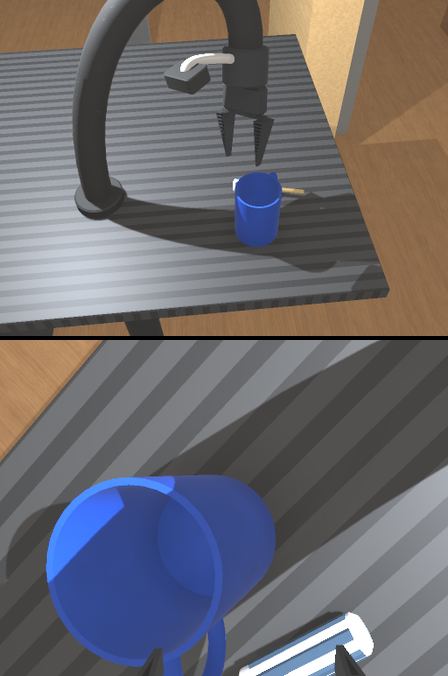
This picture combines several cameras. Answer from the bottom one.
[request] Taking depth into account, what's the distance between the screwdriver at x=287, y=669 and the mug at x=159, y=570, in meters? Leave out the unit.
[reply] 0.094
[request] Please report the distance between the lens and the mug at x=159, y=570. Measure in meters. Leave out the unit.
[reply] 0.308
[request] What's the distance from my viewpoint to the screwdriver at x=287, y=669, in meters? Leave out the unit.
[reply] 0.277
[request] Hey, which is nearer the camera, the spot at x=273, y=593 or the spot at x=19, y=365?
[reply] spot at x=273, y=593
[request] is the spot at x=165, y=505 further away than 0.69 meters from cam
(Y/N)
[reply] N
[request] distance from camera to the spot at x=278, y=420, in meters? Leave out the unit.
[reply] 0.296
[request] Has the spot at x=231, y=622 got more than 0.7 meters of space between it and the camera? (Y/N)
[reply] N
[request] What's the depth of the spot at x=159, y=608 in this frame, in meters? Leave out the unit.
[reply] 0.273
